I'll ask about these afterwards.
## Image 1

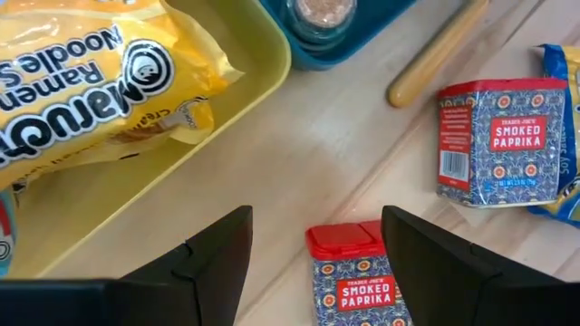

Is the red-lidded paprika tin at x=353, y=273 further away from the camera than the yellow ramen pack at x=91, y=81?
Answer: yes
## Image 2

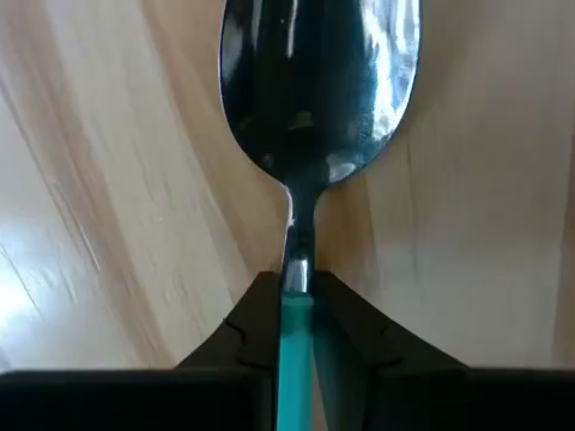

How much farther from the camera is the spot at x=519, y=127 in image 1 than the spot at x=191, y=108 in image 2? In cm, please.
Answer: 9.4 centimeters
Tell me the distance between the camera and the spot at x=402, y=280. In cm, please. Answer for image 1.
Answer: 9.0 centimeters
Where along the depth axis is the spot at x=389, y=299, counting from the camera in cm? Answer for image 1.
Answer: 18.8 centimeters
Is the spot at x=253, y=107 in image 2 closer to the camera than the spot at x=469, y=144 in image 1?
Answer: yes
